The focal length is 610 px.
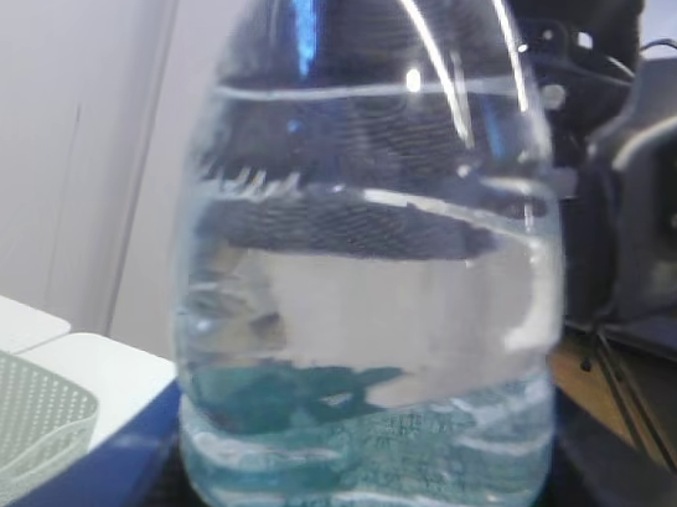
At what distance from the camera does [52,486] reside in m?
0.076

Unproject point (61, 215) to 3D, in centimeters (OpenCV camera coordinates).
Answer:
(-41.0, -5.7, 91.4)

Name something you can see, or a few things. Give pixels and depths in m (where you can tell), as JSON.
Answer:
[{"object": "basket", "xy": [13, 423], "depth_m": 0.459}, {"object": "bottle", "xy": [366, 280]}]

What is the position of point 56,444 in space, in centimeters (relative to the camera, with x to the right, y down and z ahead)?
(-17.1, 11.5, 37.9)

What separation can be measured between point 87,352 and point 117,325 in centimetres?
47.2

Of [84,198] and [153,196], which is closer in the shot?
[84,198]

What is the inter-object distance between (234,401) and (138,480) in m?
0.015

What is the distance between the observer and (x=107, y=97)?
35.45 inches

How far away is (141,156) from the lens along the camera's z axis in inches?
39.76

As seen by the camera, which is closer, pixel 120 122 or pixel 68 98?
pixel 68 98

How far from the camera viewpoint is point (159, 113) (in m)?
0.992

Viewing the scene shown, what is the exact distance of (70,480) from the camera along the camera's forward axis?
0.077 meters

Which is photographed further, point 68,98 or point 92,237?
point 92,237

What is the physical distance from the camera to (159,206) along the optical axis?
3.381ft

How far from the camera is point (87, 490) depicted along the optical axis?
0.075 meters

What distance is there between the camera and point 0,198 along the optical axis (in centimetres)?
81.7

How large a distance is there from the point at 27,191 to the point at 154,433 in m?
0.865

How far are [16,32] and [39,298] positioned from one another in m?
0.390
